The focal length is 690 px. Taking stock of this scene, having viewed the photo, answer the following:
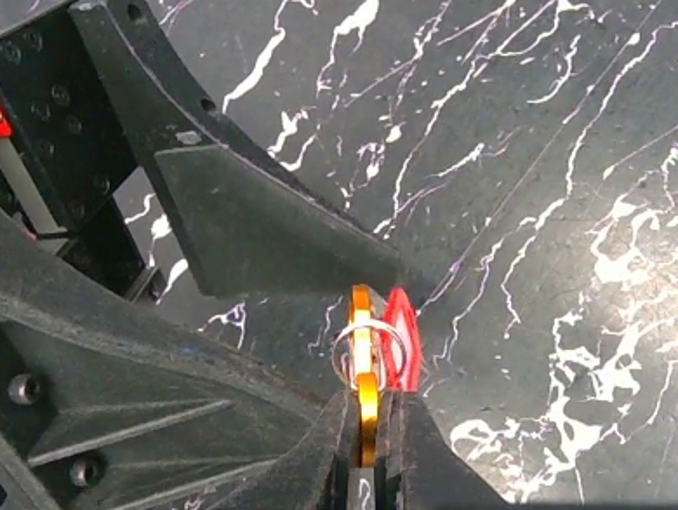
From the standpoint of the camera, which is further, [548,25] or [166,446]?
[548,25]

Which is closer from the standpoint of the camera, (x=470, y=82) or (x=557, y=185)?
(x=557, y=185)

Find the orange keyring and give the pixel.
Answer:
(362,368)

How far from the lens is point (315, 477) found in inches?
3.79

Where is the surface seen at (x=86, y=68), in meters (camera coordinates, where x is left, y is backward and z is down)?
(0.071, -0.208, -0.052)

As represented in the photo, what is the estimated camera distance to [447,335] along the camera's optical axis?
34.9 centimetres

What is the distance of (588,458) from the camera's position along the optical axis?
316mm

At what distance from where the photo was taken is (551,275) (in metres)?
0.332

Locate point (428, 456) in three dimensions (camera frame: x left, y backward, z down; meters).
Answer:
(-0.014, -0.101, 0.031)

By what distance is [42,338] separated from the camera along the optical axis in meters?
0.163

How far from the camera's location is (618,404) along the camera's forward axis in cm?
31.4

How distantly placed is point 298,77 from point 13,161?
23.0cm

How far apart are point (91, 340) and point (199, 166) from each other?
0.267ft

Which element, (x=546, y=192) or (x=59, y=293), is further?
(x=546, y=192)

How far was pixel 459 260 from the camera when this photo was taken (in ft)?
1.151

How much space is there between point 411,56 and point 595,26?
0.095 metres

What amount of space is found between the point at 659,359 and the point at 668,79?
0.134 meters

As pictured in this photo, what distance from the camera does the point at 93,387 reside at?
0.170 m
